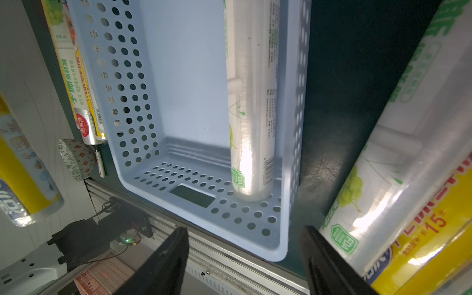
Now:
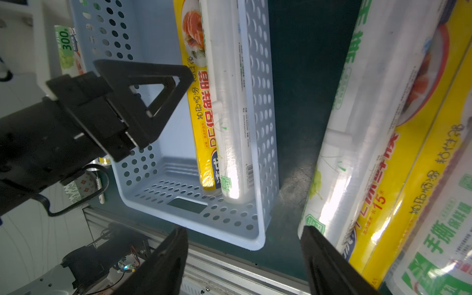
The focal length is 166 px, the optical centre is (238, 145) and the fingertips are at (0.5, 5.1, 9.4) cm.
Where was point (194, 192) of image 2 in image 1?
[200, 180]
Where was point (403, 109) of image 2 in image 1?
out of view
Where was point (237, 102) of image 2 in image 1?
[261, 81]
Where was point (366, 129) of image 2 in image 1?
[447, 134]
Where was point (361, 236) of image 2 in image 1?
[398, 255]
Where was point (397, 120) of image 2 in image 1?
out of view
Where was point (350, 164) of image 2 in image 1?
[410, 176]
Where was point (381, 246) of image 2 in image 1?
[425, 272]
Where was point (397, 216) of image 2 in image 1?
[455, 243]
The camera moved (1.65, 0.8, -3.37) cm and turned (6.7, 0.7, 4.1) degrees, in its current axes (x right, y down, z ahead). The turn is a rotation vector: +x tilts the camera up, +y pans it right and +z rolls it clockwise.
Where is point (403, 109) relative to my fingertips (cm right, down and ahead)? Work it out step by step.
Match in image 1: out of view, so can't triangulate
Depth ≈ 12.9 cm
Right of the camera ≈ 12.9 cm
Down from the camera ≈ -2.6 cm
From the fingertips = (right, down, depth) - fingertips = (12.9, -2.6, 12.9) - (0.5, 5.1, 9.4) = (12.4, -7.7, 3.5) cm
If I closed now, would that point be between the fingertips? no
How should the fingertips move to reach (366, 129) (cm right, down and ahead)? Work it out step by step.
Match in image 1: (447, 134)
Lens distortion: small
With the camera's turn undone = (447, 134) rotated by (-6.7, -0.7, -4.1) degrees = (440, 139)
Disparity in x = 440 - 366 = 74 px
Pixels from centre = 440 - 238 = 202 px
Depth = (focal length * move right - pixels from centre * move ahead) / disparity = (166 * 1.65 - 202 * (-3.37)) / 74 = (273.9 - (-680.74)) / 74 = 954.64 / 74 = 12.9 cm
Right of the camera ≈ 10.0 cm
Down from the camera ≈ -1.1 cm
From the fingertips = (right, down, depth) - fingertips = (10.0, -1.1, 12.9) - (0.5, 5.1, 9.4) = (9.5, -6.2, 3.5) cm
If I closed now, would that point be between the fingertips? no
